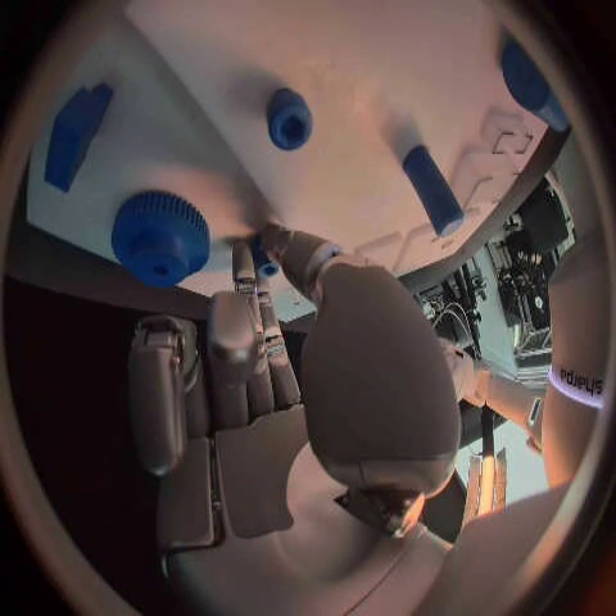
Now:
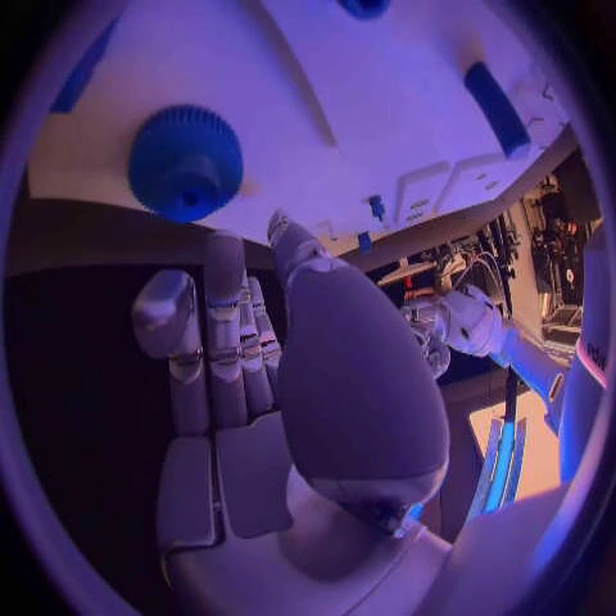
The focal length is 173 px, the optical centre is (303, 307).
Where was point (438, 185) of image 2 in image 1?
[394, 251]
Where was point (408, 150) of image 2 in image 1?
[360, 226]
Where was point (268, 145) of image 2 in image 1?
[230, 226]
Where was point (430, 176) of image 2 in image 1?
[384, 245]
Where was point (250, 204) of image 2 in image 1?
[217, 271]
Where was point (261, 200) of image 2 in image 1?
[226, 269]
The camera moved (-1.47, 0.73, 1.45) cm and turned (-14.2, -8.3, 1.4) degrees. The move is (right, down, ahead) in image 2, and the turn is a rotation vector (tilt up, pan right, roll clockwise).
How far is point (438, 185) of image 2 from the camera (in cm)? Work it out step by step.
Same point in image 1: (394, 251)
Lens distortion: too large to triangulate
Estimated depth: about 13.6 cm
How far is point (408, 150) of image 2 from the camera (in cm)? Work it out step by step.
Same point in image 1: (360, 226)
Lens distortion: too large to triangulate
Estimated depth: about 9.6 cm
